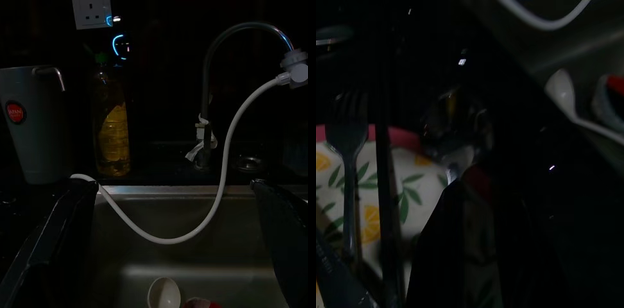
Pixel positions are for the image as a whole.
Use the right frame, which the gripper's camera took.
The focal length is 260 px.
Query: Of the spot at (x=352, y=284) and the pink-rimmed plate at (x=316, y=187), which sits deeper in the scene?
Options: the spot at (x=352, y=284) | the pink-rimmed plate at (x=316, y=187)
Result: the pink-rimmed plate at (x=316, y=187)
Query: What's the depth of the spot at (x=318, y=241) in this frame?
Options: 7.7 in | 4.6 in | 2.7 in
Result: 4.6 in
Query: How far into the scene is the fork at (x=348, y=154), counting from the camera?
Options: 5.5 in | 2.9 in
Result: 5.5 in
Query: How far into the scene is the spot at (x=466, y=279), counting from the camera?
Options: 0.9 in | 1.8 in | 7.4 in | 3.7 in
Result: 3.7 in
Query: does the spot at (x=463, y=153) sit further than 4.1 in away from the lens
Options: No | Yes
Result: Yes
